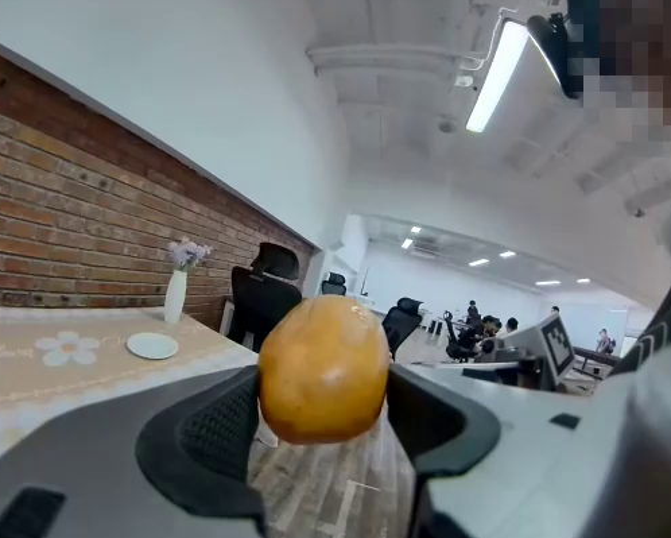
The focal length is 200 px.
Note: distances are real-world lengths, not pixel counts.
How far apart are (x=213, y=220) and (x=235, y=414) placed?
1322 mm

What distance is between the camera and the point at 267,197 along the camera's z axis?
1.38m

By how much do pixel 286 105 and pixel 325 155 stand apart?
955 millimetres

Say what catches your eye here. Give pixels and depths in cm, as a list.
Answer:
- food (325, 367): 7.4 cm

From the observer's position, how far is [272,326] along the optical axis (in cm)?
117.9

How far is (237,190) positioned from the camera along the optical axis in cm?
107.4

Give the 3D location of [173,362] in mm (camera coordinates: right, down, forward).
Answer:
(-450, 263, 444)

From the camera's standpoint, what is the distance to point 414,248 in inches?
220.73

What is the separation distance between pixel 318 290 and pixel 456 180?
2.70 metres

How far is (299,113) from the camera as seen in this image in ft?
4.68

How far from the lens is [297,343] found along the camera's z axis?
3.14 inches

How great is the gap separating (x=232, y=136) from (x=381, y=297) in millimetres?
5409

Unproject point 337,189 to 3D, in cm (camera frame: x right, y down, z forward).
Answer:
(3.6, -117.5, 288.4)

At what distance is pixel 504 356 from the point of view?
0.18 metres

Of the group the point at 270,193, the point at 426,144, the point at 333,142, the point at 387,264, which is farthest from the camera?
the point at 387,264

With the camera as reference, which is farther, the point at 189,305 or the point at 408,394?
the point at 189,305

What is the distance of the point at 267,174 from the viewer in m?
1.29

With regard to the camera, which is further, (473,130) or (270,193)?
(473,130)
